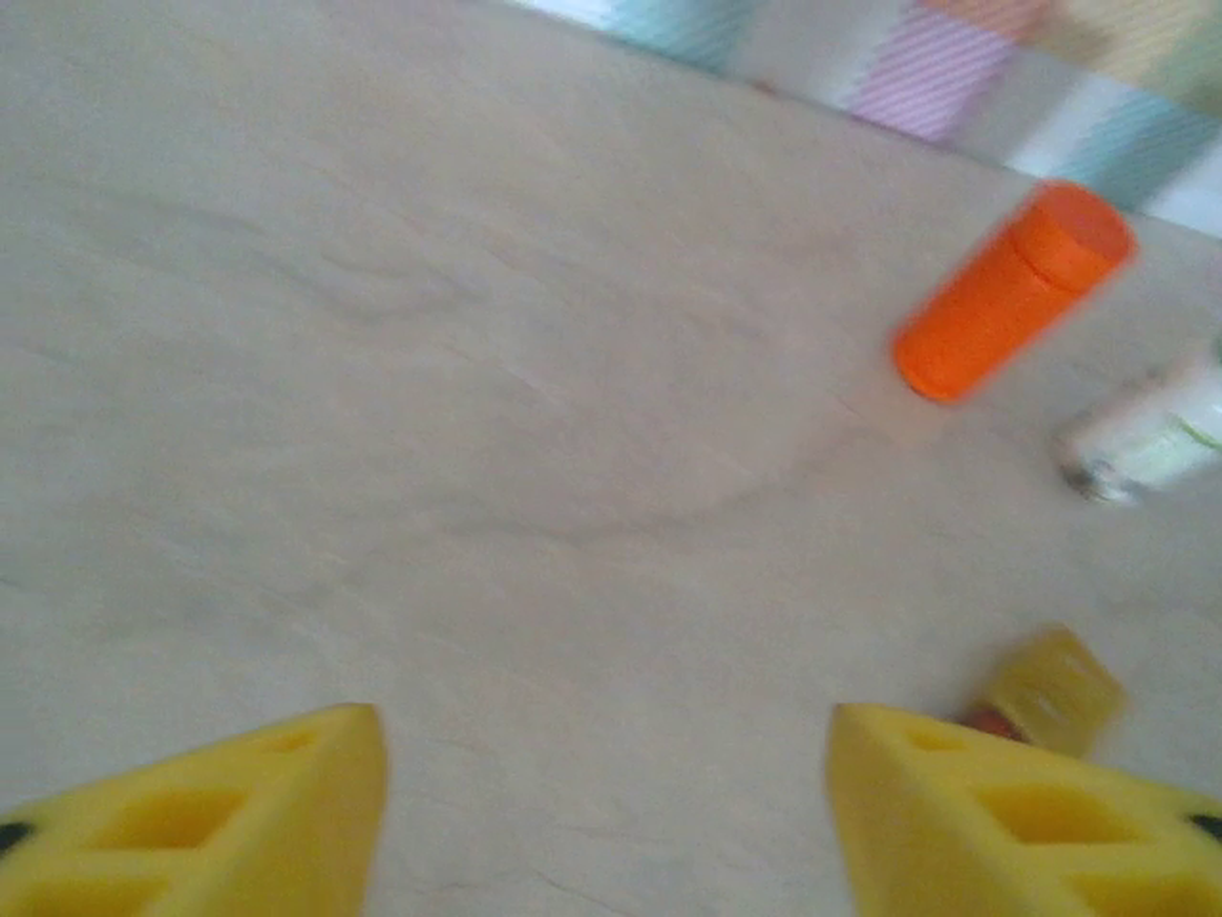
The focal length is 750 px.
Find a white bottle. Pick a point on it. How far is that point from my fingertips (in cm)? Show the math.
Where the fingertips would meet: at (606, 744), depth ≈ 9.3 cm
White bottle: at (1146, 434), depth ≈ 36.0 cm
Forward = object depth - fingertip depth = 36.0 - 9.3 = 26.7 cm
Right of the fingertips ≈ 26.4 cm
Down from the fingertips ≈ -4.8 cm
Total distance = √(forward² + right² + down²) = √(26.7² + 26.4² + (-4.8)²) = 37.9 cm
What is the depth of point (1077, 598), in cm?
36.0
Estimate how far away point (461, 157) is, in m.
0.385
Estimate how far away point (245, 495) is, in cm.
26.6
